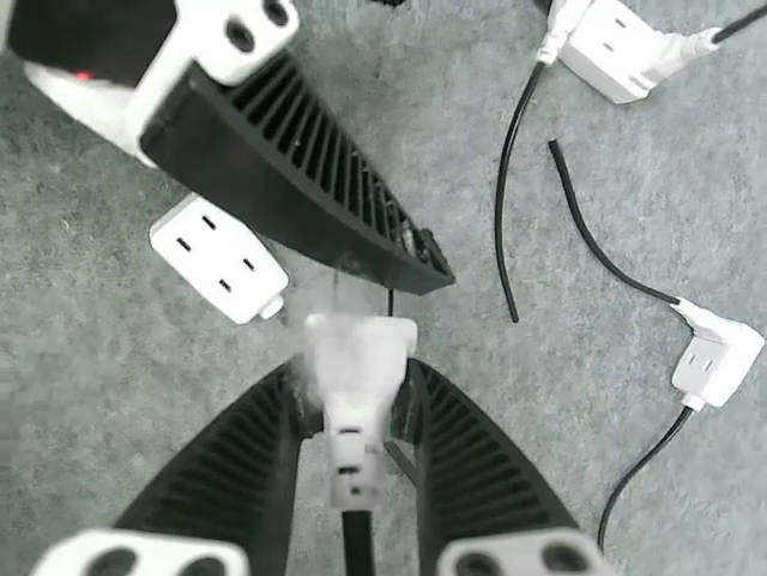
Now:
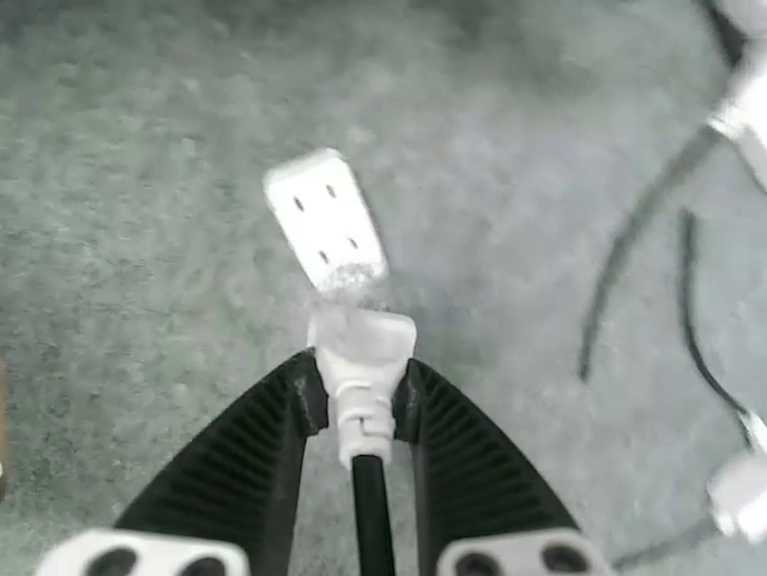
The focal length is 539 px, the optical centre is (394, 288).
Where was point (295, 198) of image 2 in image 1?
[179, 240]
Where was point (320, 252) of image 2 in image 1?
[221, 281]
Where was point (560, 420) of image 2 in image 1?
[510, 365]
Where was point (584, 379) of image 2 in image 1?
[517, 323]
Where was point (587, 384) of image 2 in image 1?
[523, 326]
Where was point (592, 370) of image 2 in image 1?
[520, 311]
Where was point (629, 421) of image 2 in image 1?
[573, 345]
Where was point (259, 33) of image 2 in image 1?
hidden
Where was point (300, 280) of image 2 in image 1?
[217, 317]
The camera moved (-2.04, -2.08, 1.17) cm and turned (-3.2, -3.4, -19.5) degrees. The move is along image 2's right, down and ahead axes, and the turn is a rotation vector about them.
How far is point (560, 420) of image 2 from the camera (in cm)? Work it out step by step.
In image 1: (510, 365)
Lens distortion: small
With the camera's turn undone = (510, 365) rotated by (3.2, 3.4, 19.5) degrees = (515, 376)
Parallax in x = 515 - 560 = -45 px
Pixels from centre = 515 - 394 = 121 px
Depth = (focal length · move right - pixels from centre · move ahead) / parallax = (539 · (-2.04) - 121 · 1.17) / (-45) = (-1099.56 - 141.57) / (-45) = -1241.13 / (-45) = 27.6 cm
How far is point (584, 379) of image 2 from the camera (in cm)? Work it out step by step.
In image 1: (517, 323)
Lens distortion: small
With the camera's turn undone = (517, 323) rotated by (3.2, 3.4, 19.5) degrees = (536, 339)
Parallax in x = 536 - 584 = -48 px
Pixels from centre = 536 - 394 = 142 px
Depth = (focal length · move right - pixels from centre · move ahead) / parallax = (539 · (-2.04) - 142 · 1.17) / (-48) = (-1099.56 - 166.14) / (-48) = -1265.7 / (-48) = 26.4 cm
